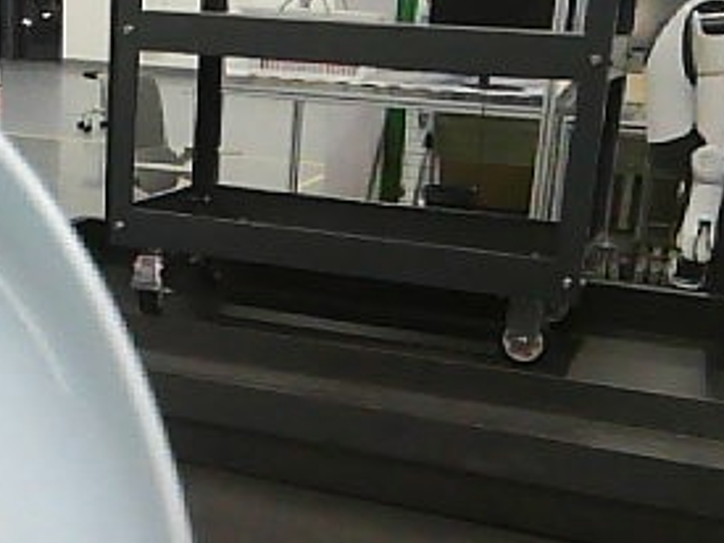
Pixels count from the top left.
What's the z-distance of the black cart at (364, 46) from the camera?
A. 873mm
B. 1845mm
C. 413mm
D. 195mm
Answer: B. 1845mm
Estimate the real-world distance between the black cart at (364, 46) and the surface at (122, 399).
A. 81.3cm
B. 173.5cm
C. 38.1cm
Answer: B. 173.5cm
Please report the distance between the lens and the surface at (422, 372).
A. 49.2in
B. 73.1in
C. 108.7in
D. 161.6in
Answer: A. 49.2in
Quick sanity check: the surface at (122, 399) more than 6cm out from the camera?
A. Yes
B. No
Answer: A. Yes
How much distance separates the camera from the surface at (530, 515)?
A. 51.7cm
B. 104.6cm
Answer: B. 104.6cm
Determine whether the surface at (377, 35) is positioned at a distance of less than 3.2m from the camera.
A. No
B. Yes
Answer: B. Yes
